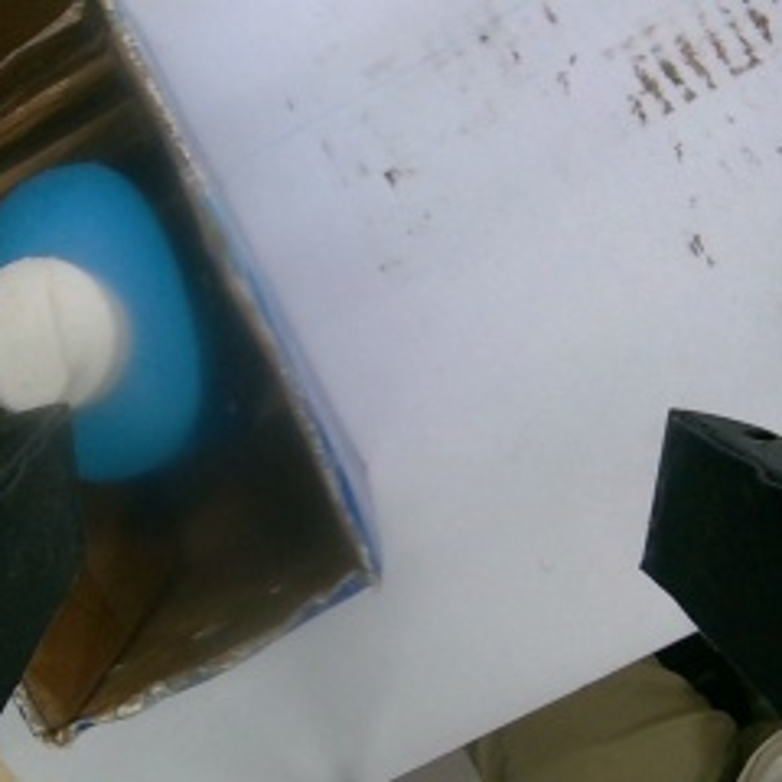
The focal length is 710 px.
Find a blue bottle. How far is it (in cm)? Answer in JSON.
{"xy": [148, 350], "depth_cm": 16.3}
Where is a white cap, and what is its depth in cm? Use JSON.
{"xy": [43, 333], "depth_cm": 13.7}
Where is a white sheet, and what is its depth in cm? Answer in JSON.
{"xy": [513, 327], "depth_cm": 33.0}
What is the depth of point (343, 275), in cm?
33.3
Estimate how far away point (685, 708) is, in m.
0.49
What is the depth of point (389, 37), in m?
0.33
